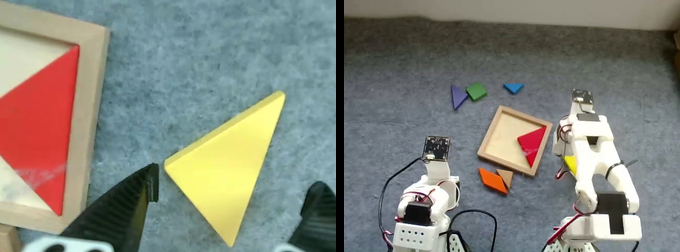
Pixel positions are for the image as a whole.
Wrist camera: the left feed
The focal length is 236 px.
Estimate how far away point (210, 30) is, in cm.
10.8
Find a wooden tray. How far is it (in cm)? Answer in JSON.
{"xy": [89, 105], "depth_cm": 11.2}
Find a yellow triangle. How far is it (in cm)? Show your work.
Location: (225, 173)
Endpoints: (189, 145), (259, 170)
Span in pixels = √((259 − 189)² + (170 − 145)²) = 74 px
True span ≈ 3.9 cm
Depth = focal length × true span / span in pixels = 236 × 3.9 / 74 = 12.4 cm
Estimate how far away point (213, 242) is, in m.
0.152
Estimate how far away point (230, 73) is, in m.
0.114
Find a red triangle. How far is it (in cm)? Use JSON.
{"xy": [36, 116], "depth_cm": 11.4}
